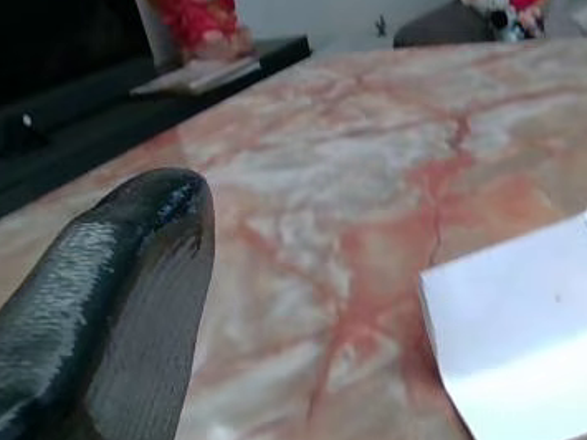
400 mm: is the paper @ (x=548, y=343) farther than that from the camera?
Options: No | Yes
No
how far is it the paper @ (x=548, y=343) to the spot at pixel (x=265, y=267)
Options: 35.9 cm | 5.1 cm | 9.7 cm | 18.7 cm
18.7 cm
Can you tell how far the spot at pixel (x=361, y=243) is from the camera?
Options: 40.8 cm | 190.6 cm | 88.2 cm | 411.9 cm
40.8 cm
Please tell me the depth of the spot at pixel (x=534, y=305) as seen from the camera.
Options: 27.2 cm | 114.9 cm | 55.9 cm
27.2 cm
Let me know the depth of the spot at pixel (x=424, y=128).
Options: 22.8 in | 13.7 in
22.8 in
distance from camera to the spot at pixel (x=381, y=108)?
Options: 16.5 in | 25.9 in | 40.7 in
25.9 in
